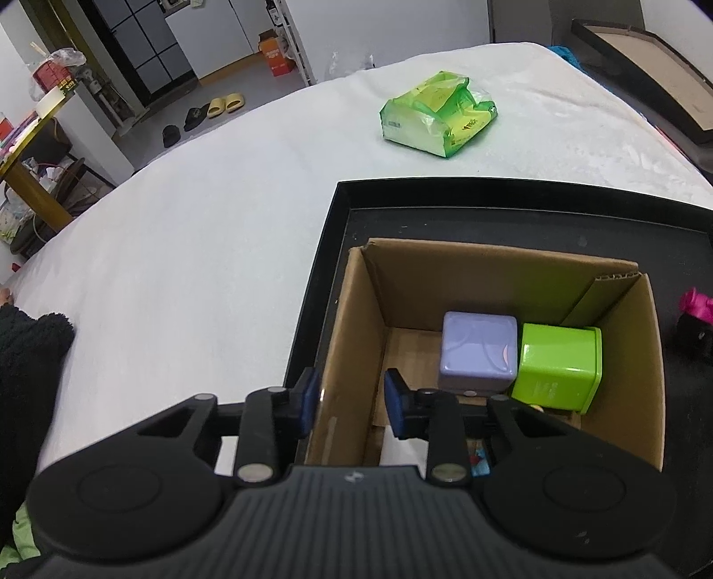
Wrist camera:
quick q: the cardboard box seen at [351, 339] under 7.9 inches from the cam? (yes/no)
yes
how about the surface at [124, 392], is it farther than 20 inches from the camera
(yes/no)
no
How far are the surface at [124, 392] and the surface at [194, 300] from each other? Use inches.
4.9
